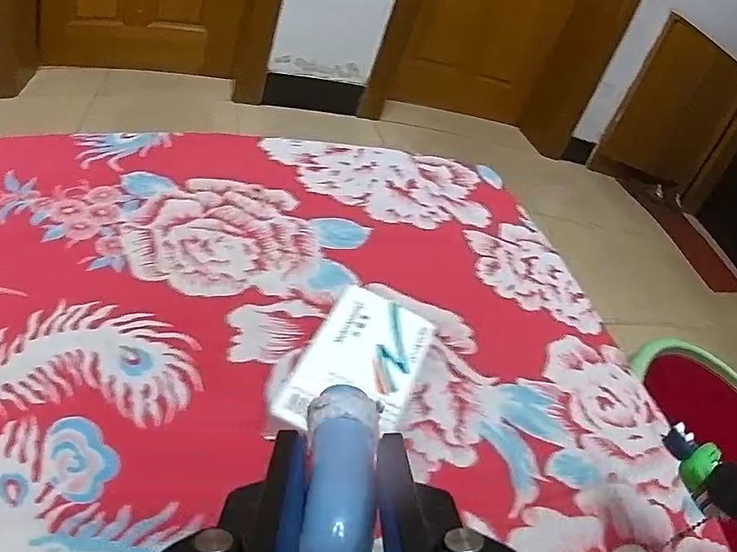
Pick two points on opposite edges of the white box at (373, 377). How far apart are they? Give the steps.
True size: about 5.0 cm
Edges: (308, 347), (410, 395)
Apparent size = sqrt((410 - 308)^2 + (395 - 347)^2) = 113 px
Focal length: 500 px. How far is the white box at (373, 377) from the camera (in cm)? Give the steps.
Depth = focal length * true size / apparent size = 500 * 5.0 / 113 = 22.1 cm
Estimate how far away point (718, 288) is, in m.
1.760
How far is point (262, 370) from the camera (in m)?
0.228
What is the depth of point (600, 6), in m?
1.573
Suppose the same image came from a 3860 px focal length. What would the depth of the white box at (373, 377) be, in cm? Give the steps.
Depth = focal length * true size / apparent size = 3860 * 5.0 / 113 = 170.8 cm
